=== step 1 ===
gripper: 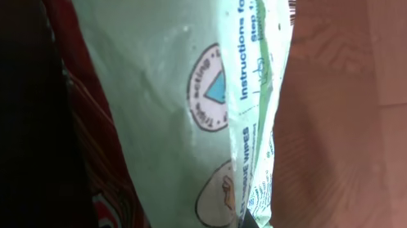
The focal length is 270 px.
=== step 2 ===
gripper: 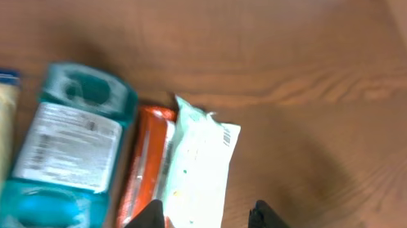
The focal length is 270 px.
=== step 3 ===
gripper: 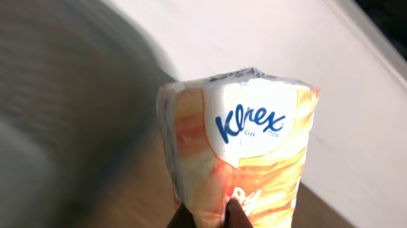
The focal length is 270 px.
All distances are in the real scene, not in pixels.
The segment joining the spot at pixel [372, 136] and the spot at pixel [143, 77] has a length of 54.4cm.
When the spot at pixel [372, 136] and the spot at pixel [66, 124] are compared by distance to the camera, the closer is the spot at pixel [66, 124].
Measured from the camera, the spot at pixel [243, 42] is 55.5cm away.
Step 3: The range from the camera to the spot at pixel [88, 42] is 55.3cm.
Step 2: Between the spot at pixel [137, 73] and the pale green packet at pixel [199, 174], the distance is 11.6cm.
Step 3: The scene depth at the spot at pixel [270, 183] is 9.7cm.
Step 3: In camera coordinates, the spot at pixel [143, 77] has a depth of 60.0cm.
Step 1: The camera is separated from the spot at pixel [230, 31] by 5.7cm.
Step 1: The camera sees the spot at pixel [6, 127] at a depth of 7.7cm.
